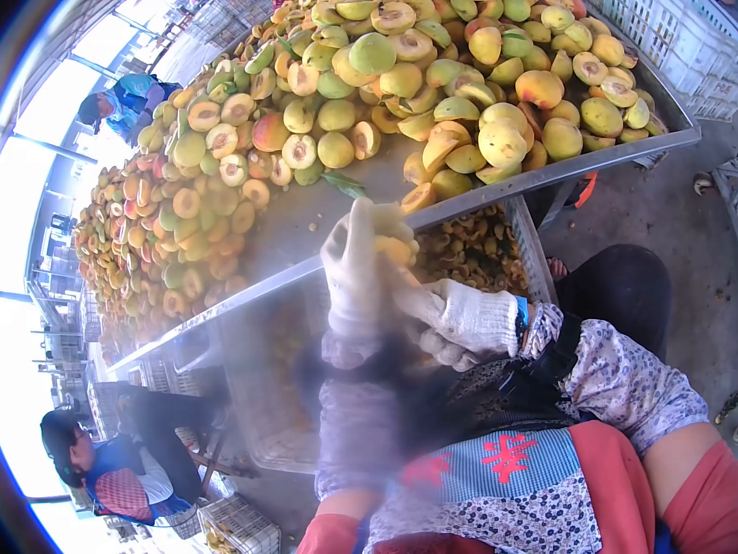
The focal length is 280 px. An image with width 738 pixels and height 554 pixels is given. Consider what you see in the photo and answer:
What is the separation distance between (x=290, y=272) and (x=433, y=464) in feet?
1.011

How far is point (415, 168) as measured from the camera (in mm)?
357

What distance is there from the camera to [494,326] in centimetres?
22.9

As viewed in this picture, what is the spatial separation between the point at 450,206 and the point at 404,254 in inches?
3.19

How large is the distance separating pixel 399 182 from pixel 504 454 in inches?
15.02

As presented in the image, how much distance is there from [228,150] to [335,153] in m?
0.193

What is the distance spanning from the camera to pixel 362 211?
253mm

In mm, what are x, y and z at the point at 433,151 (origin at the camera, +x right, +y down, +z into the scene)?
(73, -150, 308)

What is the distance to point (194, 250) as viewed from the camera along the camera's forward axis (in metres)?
0.478

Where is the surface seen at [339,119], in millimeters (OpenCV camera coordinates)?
(-50, -232, 373)

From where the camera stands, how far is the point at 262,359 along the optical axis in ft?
2.342

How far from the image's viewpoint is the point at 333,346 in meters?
0.288

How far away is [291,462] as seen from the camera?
0.598 meters

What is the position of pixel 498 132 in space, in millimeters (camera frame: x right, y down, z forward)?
(132, -155, 249)

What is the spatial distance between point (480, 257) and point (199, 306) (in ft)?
2.022

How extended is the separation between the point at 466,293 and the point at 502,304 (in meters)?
0.035

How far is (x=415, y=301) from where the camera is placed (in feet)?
0.842

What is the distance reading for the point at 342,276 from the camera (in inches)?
10.36
